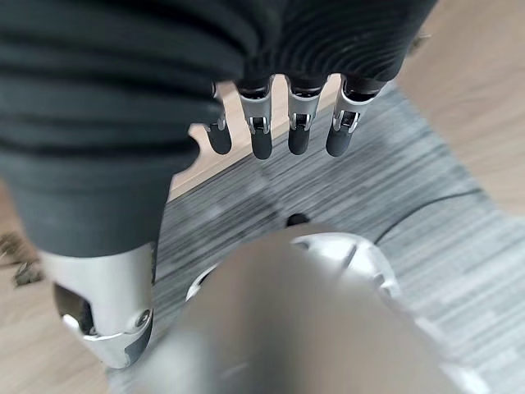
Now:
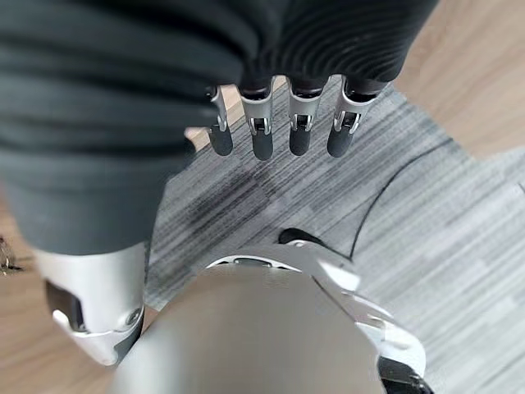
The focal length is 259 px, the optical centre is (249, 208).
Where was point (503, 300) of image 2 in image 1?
[506, 350]
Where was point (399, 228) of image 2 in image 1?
[419, 270]
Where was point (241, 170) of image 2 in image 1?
[269, 192]
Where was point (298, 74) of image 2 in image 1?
on the gripper
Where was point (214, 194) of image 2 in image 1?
[239, 212]
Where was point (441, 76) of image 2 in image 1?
[488, 133]
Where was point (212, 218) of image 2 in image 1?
[234, 237]
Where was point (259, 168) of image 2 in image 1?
[287, 192]
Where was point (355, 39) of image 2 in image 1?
on the gripper
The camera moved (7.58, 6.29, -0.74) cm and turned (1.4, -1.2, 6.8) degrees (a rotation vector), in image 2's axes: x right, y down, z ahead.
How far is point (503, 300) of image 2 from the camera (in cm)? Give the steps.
In image 1: (506, 350)
Lens distortion: too large to triangulate
Estimated depth ≈ 58.0 cm
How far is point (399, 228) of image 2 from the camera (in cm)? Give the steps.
In image 1: (419, 270)
Lens distortion: small
Corrected for the turn = (419, 270) rotated by (-1.4, 1.2, -6.8) degrees = (434, 256)
Shift in x = 434 − 399 = 35 px
Pixels from centre = 434 − 249 = 185 px
Depth = (focal length × move right − pixels from centre × move ahead) ÷ shift = (259 × 7.58 − 185 × (-0.74)) ÷ 35 = (1963.22 − (-136.9)) ÷ 35 = 2100.12 ÷ 35 = 60.0 cm
